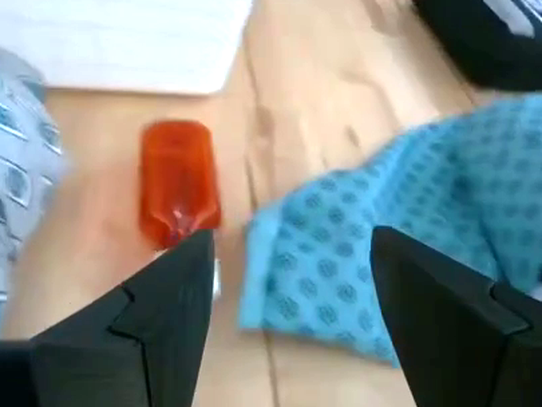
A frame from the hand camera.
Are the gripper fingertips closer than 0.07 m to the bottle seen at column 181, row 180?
no

